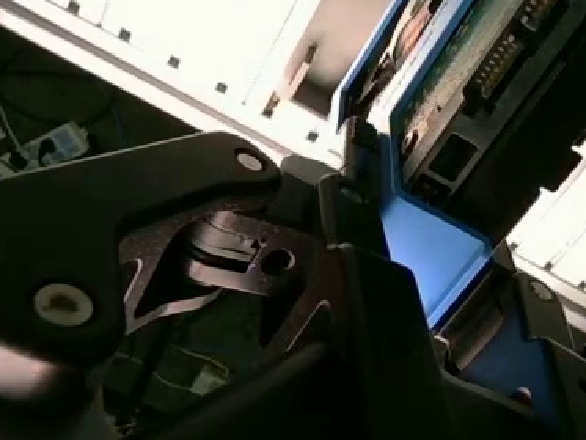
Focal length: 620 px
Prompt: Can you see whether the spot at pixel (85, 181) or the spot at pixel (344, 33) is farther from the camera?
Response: The spot at pixel (344, 33), by depth.

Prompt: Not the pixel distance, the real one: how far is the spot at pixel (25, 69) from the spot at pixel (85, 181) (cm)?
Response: The distance is about 143.6 centimeters.

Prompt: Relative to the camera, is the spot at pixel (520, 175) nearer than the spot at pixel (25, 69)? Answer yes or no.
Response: Yes

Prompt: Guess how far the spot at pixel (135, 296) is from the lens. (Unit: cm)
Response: Maybe 9.8 centimeters.

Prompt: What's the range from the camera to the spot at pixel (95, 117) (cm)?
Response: 142.1 centimeters.

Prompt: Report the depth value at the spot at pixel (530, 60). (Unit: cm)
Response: Estimated at 11.8 centimeters.

